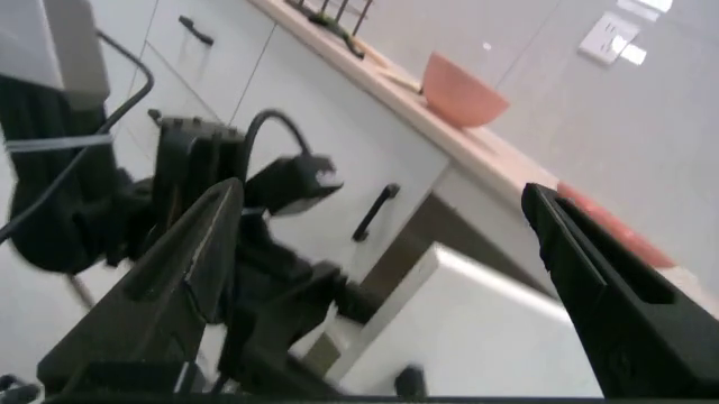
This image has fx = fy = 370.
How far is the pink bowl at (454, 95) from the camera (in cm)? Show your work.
True size ~ 12.2 cm
Edges: (423, 75), (491, 119)
Size in pixels = sqrt((491 - 423)**2 + (119 - 75)**2) = 81 px
Distance = focal length * true size / size in pixels = 370 * 12.2 / 81 = 55.7 cm
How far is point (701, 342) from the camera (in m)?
0.068
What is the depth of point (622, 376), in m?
0.078
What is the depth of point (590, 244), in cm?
9.5
